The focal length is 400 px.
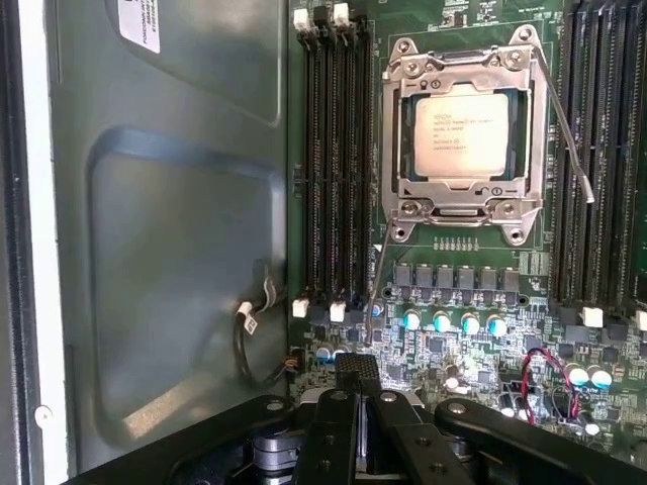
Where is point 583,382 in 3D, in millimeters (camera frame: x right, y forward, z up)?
(119, 181, -62)

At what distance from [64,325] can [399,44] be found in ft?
0.62

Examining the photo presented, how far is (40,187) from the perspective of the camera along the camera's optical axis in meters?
0.08

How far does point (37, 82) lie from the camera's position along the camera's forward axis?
0.08 m

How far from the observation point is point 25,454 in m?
0.09

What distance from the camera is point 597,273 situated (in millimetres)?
181

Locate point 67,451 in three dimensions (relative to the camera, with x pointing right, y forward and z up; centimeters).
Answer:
(-5.4, 8.3, -4.3)

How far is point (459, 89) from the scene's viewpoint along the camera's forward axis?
0.19 m

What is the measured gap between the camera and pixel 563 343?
19.0 cm

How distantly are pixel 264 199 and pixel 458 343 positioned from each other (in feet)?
0.40

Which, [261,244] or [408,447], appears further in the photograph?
[261,244]

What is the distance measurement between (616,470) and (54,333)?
11.6cm

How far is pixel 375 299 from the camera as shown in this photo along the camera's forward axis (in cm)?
21.0

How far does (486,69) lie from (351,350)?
0.15 m

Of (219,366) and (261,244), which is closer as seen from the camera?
(219,366)

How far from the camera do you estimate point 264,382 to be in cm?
18.7

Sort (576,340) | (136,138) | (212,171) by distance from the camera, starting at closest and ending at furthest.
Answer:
(136,138), (212,171), (576,340)

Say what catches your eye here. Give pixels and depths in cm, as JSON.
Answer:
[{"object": "lowered cover", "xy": [460, 210], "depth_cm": 19.3}, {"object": "board", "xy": [464, 302], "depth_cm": 20.0}]
